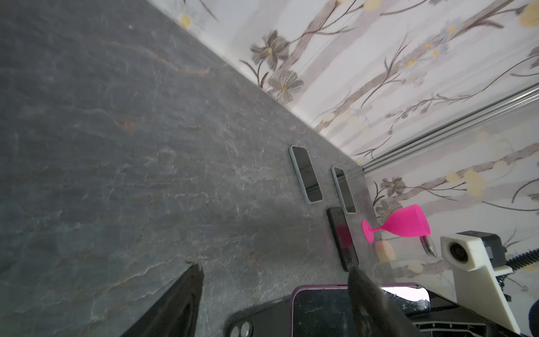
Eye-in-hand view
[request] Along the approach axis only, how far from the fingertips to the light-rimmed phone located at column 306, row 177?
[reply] 0.362 m.
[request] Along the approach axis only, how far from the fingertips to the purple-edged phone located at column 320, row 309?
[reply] 0.043 m.
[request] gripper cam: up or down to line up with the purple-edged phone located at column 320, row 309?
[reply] Down, in its own frame.
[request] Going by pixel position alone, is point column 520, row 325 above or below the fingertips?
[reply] In the photo, point column 520, row 325 is below the fingertips.
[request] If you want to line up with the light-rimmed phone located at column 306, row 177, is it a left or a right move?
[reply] Right, I think.
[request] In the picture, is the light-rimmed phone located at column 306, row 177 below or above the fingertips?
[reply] The light-rimmed phone located at column 306, row 177 appears above the fingertips in the picture.
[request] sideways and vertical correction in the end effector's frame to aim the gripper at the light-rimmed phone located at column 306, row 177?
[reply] It's 0.086 m to the right and 0.156 m down.
